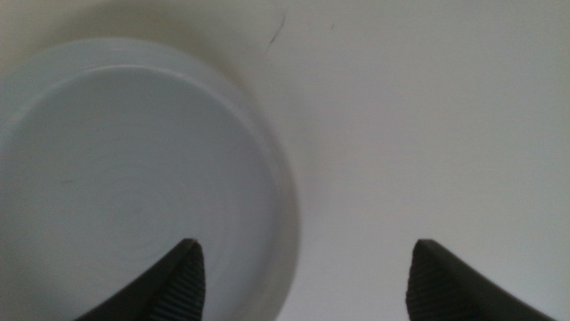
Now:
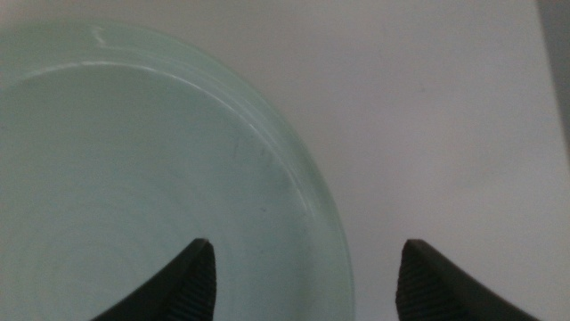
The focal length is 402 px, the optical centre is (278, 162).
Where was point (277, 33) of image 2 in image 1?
out of view
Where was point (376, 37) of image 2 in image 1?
out of view
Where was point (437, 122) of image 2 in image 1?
out of view
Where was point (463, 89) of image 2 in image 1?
out of view
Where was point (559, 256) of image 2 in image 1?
out of view
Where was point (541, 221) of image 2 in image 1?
out of view
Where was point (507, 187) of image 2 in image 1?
out of view
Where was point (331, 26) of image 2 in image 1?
out of view
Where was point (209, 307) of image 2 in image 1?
on the gripper
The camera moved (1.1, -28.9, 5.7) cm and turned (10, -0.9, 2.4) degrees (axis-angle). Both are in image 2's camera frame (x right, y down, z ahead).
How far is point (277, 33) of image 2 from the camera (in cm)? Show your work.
Same point in image 1: out of view, so can't triangulate
Depth ≈ 14.8 cm
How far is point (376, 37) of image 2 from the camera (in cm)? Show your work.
Same point in image 1: out of view, so can't triangulate
Depth ≈ 14.7 cm
